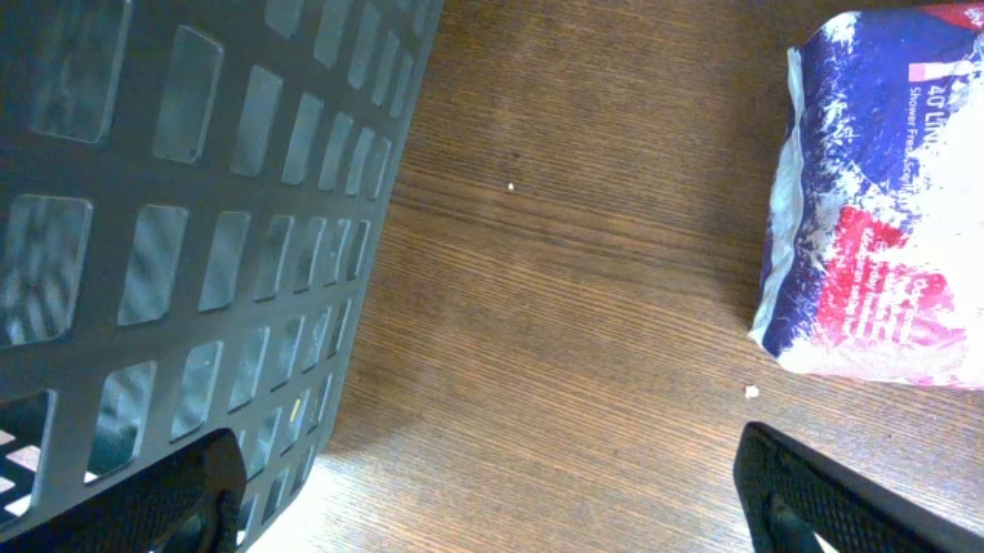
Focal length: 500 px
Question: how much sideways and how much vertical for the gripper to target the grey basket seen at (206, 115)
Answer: Left 6.4 cm, up 5.6 cm.

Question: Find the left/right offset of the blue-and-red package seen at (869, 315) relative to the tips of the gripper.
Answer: Right 13.2 cm.

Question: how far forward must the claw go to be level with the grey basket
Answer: 4.5 cm.

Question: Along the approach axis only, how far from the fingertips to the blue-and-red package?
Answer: 7.9 cm.

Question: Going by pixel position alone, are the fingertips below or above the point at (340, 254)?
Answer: Below.

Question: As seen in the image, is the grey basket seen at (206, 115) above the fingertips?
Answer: Yes.

